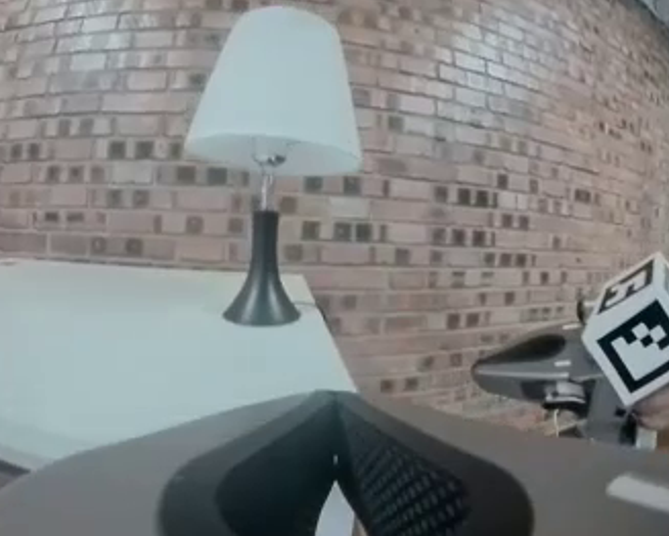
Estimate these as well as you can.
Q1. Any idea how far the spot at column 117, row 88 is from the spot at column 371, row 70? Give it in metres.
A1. I'd say 0.676 m.

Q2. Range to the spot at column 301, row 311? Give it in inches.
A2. Looks like 16.7 in.

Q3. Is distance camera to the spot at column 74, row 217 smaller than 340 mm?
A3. No

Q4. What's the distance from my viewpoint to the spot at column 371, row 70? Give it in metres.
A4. The spot at column 371, row 70 sits about 0.731 m away.

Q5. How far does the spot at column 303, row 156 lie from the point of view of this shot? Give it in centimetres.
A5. Roughly 35.3 cm from the viewpoint.

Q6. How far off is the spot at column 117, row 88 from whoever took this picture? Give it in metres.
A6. Around 0.603 m.

